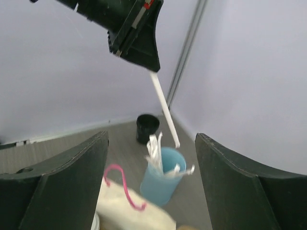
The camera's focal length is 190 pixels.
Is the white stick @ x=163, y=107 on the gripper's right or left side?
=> Right.
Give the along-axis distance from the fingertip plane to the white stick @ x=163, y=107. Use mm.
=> 173 mm.
